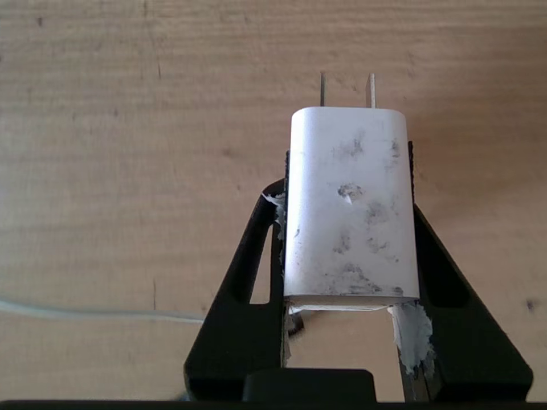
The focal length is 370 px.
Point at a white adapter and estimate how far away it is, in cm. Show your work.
Location: (351, 268)
Endpoints: (286, 197), (411, 189)
Size in pixels = sqrt((411 - 286)^2 + (197 - 189)^2) = 125 px
Physical size ≈ 3.2 cm
Depth = focal length * physical size / size in pixels = 370 * 3.2 / 125 = 9.5 cm
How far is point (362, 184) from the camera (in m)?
0.09
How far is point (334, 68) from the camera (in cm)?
13.9
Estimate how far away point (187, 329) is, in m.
0.17
